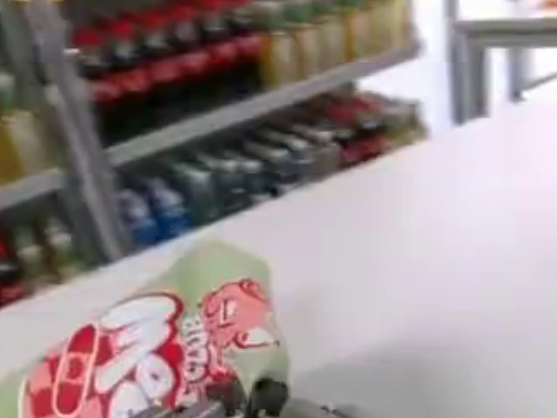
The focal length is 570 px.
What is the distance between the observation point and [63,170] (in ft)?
3.74

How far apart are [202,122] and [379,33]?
1.764ft

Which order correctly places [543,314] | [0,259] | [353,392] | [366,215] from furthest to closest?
1. [0,259]
2. [366,215]
3. [543,314]
4. [353,392]

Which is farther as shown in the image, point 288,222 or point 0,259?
point 0,259

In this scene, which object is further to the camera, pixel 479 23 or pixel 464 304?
pixel 479 23

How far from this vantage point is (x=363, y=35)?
1.49 metres

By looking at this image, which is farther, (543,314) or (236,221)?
(236,221)

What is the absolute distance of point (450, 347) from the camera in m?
0.35

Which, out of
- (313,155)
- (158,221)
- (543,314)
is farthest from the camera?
(313,155)

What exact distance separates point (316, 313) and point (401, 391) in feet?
0.33

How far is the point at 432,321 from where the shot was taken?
0.38m

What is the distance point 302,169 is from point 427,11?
1281 millimetres

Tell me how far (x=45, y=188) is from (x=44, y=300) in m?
0.71

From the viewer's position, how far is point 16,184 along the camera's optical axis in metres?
1.11

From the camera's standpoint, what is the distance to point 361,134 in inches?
60.78

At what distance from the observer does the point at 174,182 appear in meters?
1.41

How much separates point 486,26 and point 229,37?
0.58 metres

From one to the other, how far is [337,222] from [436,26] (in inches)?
84.20

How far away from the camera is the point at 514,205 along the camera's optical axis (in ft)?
1.67

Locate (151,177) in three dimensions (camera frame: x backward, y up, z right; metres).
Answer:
(-1.450, 0.079, -0.326)

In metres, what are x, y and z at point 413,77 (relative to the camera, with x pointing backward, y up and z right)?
(-2.327, 0.504, 0.513)

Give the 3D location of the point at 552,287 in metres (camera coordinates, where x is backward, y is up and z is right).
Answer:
(-0.390, -0.052, 0.176)

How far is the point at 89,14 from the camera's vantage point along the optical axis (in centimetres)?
137.9
